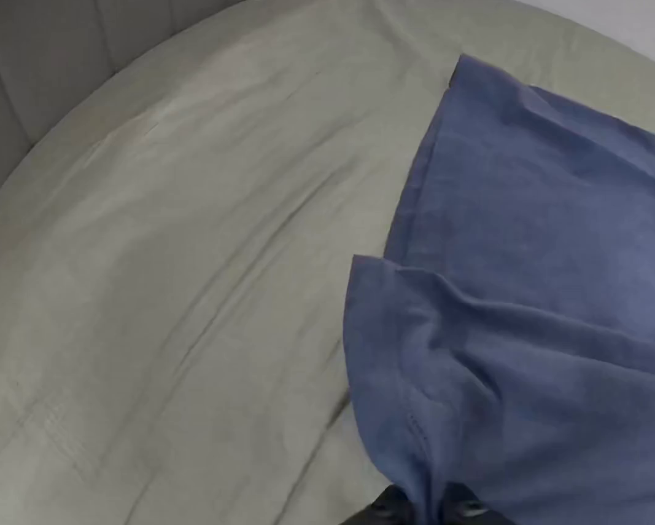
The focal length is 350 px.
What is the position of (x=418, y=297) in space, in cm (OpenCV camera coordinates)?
(4.1, 1.6, 15.6)

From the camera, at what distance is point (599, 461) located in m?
0.101

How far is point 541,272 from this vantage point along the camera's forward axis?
6.31 inches

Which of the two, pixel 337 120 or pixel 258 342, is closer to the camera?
pixel 258 342

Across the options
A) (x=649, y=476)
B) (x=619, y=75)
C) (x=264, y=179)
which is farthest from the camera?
(x=619, y=75)

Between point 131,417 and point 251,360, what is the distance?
6.5cm

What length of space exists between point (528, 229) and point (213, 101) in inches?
10.94

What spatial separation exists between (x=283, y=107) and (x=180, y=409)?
0.229 meters

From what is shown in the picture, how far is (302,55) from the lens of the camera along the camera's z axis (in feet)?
1.138

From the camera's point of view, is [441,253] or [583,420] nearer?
[583,420]

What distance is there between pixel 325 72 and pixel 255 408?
296mm

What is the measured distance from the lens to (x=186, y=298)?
0.171m

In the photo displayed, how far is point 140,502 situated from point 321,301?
0.122 meters

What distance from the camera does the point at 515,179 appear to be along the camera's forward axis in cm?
20.5

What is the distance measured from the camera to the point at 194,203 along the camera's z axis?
0.695 ft

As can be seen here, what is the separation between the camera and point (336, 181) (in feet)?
0.688

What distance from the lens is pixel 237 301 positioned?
16.6 centimetres

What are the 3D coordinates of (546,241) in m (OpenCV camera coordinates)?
(0.122, -0.017, 0.173)

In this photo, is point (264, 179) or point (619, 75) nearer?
point (264, 179)

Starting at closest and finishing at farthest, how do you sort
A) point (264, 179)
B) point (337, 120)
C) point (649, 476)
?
point (649, 476) < point (264, 179) < point (337, 120)

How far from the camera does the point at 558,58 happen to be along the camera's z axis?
1.244 ft

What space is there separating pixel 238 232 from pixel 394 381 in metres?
0.116

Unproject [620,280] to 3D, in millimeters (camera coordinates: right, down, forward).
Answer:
(163, 1, 150)
